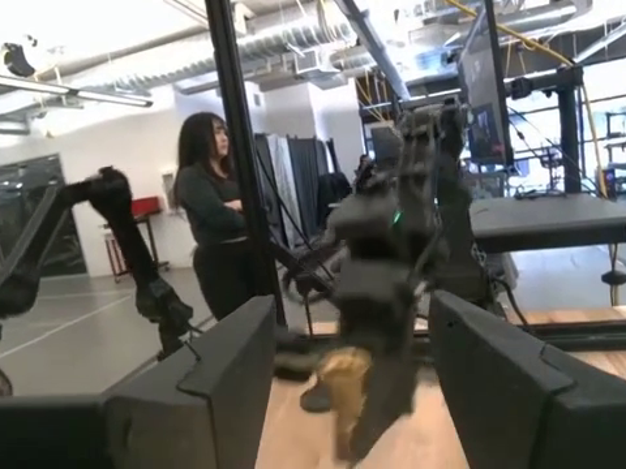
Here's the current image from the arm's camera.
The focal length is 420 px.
Give me the range from the camera to point (111, 138). I need it in centimeters. Round it. Say it as you would aloud.
Answer:
five hundred thirty-two centimetres
depth of point (369, 100)
I need it in centimeters. Round it. Say it as you would aloud.
Answer:
five hundred seventeen centimetres
the depth at point (381, 298) in centimeters? Round it. Say it as you would aloud.
Answer:
thirty-two centimetres
Depth to point (364, 295), please. I need it in centimeters. Round it. Say it as you would aloud.
Answer:
thirty-two centimetres
